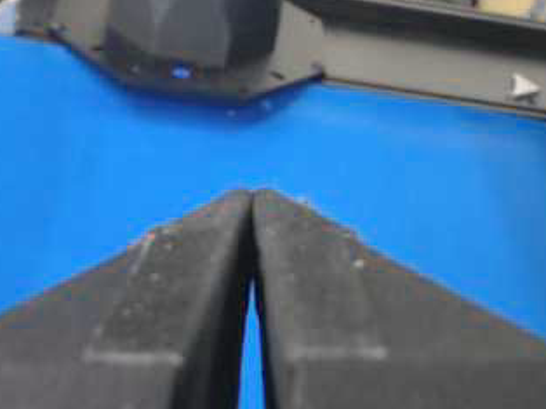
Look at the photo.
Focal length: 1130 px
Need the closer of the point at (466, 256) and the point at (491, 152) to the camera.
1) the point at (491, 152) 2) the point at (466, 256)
2) the point at (466, 256)
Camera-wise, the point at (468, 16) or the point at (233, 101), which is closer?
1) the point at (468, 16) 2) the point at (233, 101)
2) the point at (233, 101)
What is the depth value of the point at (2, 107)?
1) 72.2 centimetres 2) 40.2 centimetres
1) 72.2 centimetres
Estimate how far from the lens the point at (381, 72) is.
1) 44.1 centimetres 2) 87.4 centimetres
2) 87.4 centimetres
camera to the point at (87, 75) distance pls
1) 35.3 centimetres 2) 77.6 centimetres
2) 77.6 centimetres
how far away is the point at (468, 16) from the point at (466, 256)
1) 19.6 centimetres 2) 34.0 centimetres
2) 34.0 centimetres
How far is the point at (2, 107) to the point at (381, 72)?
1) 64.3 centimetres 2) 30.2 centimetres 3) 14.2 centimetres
2) 30.2 centimetres
